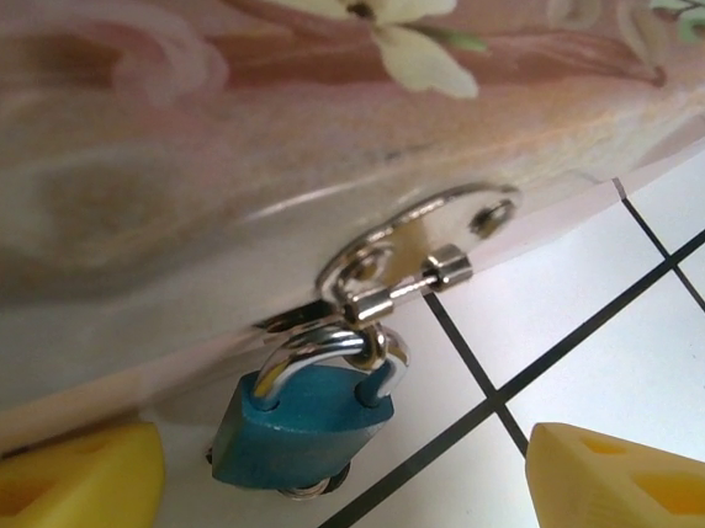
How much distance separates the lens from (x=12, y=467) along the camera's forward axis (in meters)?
0.071

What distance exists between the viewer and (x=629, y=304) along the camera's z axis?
0.163 meters

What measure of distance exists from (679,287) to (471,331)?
0.093m

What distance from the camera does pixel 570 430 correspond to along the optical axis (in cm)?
8.6

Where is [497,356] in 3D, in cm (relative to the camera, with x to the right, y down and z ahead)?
(4.0, 2.6, 13.6)

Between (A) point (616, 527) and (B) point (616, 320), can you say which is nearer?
(A) point (616, 527)

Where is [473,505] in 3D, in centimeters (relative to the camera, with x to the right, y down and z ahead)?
(2.9, 5.8, 11.6)

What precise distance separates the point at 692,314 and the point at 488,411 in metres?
0.097

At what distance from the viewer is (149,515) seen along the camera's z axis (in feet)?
0.290

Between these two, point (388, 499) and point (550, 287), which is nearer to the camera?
point (388, 499)

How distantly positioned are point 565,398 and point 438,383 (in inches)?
1.60

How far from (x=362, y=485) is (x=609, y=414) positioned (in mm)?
80

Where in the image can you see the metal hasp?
(420, 256)

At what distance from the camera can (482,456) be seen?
0.122m

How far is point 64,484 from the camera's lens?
6.7 cm

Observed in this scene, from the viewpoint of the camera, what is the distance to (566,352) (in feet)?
0.476

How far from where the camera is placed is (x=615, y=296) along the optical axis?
6.38 inches

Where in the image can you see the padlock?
(303, 424)

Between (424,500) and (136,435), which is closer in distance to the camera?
(136,435)
